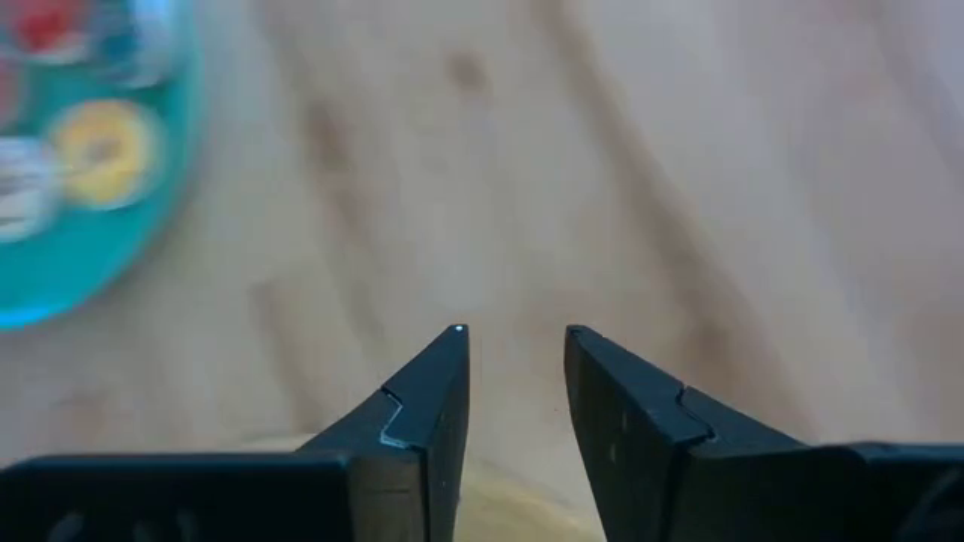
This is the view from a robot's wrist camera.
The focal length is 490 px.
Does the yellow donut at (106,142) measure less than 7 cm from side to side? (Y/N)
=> Y
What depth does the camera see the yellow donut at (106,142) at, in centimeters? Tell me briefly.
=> Somewhere near 21 cm.
